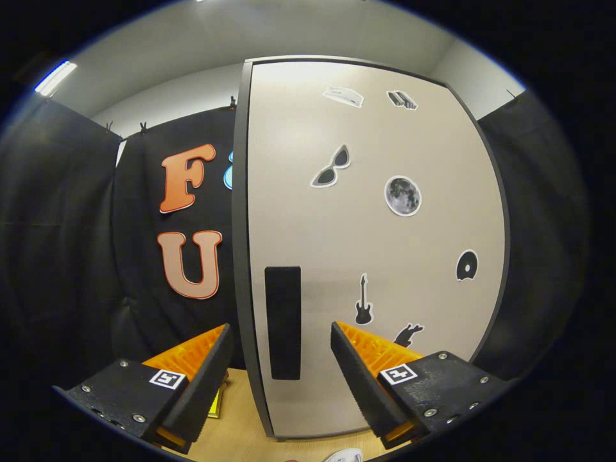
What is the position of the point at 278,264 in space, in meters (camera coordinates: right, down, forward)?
(-0.027, 0.035, 0.191)

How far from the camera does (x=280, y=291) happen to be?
7.35 inches

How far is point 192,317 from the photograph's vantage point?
2.232 feet

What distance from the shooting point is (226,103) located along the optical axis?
84.3 cm

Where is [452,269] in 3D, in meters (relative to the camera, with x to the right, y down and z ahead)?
(0.166, 0.047, 0.195)

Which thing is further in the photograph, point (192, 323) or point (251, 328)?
point (192, 323)

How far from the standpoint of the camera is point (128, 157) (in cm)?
71.4

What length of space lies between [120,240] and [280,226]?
0.91 metres

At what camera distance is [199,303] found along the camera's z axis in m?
0.68

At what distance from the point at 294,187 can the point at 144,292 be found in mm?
900

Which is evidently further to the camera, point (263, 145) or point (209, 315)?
point (209, 315)

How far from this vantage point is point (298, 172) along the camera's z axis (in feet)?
0.65

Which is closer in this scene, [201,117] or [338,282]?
[338,282]

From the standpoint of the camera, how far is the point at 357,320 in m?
0.19

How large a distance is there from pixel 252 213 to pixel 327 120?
14.3 cm

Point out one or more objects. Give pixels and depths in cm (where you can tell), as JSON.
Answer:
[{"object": "black cloth wall", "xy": [58, 224]}, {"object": "light wooden floor", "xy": [237, 430]}, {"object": "shoe cabinet", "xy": [378, 244], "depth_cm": 19.4}]

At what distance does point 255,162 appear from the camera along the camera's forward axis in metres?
0.20

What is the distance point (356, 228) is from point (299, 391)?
228mm
